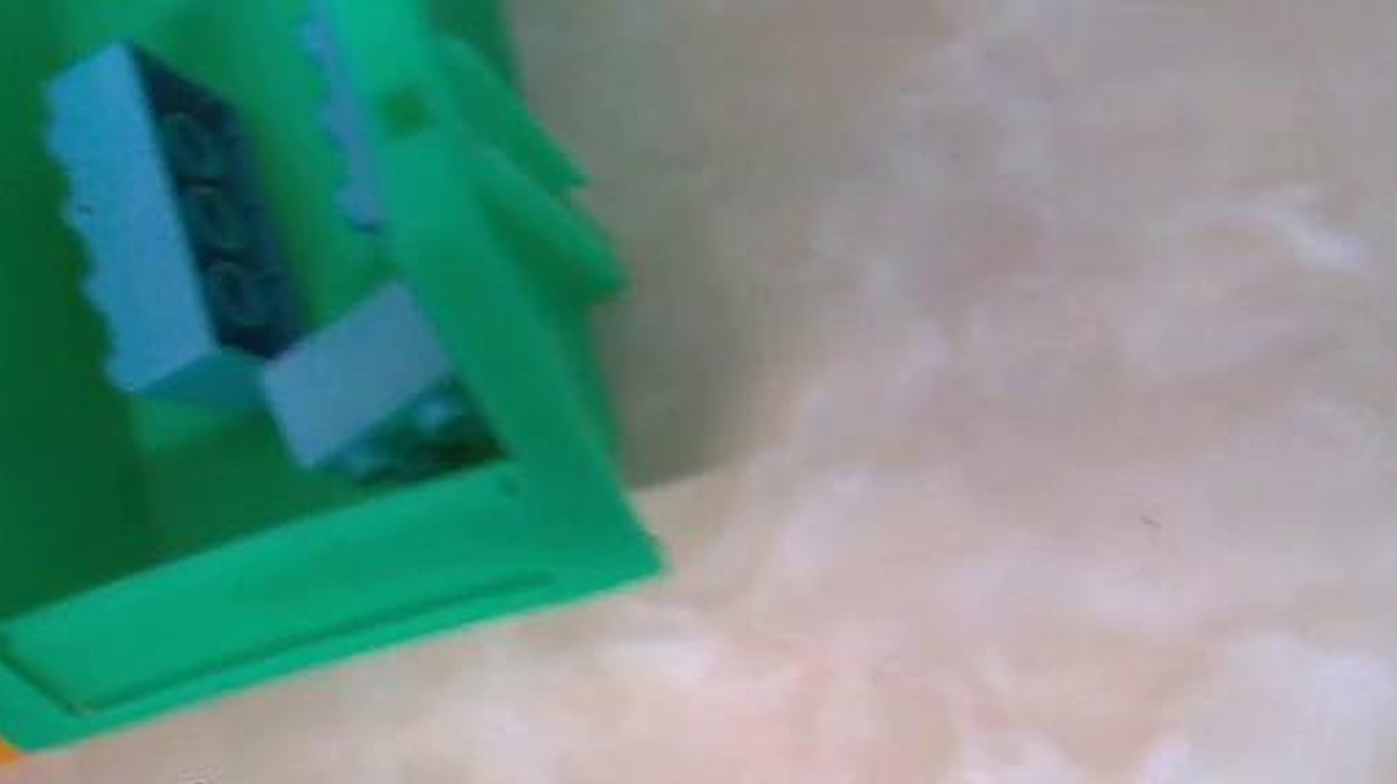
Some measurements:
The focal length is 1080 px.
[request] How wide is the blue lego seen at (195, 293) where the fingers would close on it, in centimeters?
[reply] ~3.4 centimeters
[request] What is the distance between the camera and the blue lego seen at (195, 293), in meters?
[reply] ~0.184 meters
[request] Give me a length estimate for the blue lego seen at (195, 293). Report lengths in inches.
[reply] ~2.6 inches
